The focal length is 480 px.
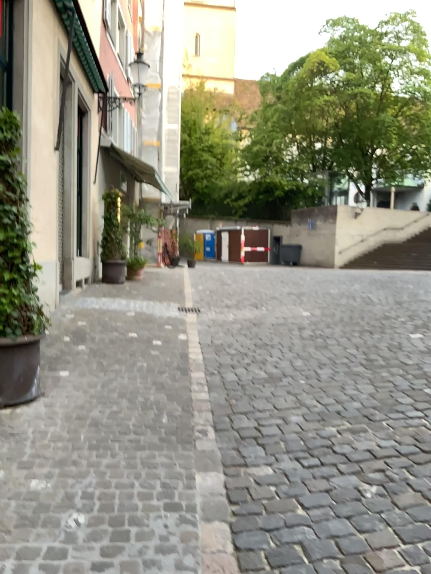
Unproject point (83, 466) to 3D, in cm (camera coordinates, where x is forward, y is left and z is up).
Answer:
(274, 76, -103)

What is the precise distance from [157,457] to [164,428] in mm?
427

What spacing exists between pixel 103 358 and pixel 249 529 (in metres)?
2.87

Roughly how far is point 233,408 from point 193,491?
1240 millimetres

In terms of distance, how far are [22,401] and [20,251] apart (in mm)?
1128

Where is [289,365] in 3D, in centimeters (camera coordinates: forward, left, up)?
(491, -74, -82)

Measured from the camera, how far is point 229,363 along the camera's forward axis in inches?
195

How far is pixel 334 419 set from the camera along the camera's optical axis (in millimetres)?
3545

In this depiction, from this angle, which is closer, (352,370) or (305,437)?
(305,437)

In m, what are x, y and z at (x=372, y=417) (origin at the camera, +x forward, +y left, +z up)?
(3.57, -1.15, -0.97)

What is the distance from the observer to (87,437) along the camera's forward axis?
311 cm

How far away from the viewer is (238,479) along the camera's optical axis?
2715 millimetres

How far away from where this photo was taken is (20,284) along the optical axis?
3637 millimetres

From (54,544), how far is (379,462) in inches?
73.1

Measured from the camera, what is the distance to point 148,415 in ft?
11.6

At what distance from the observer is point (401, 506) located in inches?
95.2

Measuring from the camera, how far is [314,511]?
2406 mm

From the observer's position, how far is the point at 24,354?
3.61 m

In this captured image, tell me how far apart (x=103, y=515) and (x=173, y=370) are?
92.0 inches
